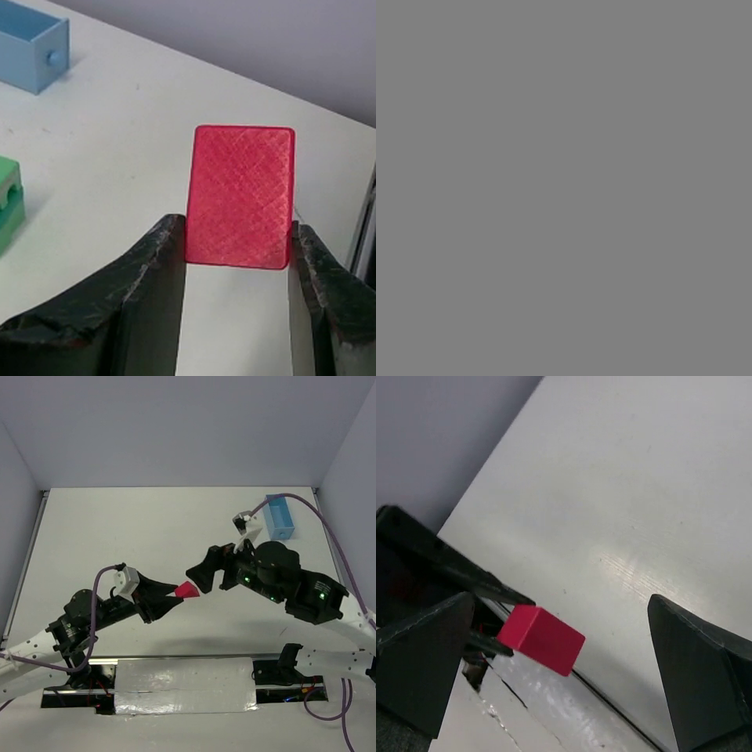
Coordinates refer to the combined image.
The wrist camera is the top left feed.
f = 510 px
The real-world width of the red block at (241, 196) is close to 3.0 centimetres.
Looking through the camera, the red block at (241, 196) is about 14.6 centimetres away.
